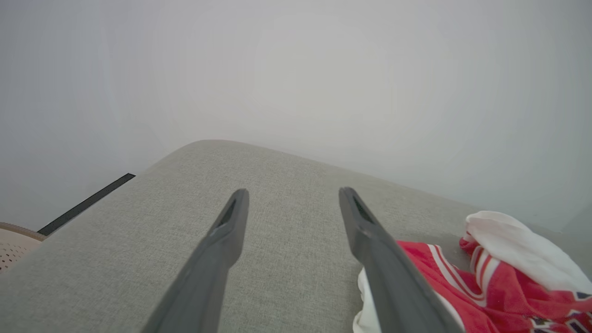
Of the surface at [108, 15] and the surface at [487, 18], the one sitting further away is the surface at [108, 15].
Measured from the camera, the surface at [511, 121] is twenty inches away.
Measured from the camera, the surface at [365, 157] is twenty-four inches away.
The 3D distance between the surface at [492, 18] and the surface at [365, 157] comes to fifteen inches.
